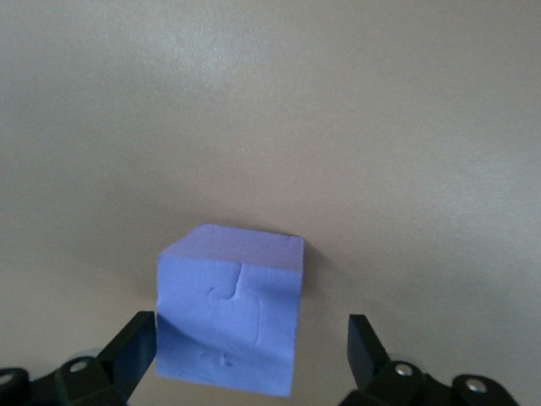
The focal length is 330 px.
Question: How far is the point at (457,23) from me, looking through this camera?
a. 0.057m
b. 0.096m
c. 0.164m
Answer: c

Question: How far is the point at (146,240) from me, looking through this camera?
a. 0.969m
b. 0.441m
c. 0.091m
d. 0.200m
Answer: d

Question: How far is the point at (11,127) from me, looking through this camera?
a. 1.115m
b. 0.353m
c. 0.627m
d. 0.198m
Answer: d

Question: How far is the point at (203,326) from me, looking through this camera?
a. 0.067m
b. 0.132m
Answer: b

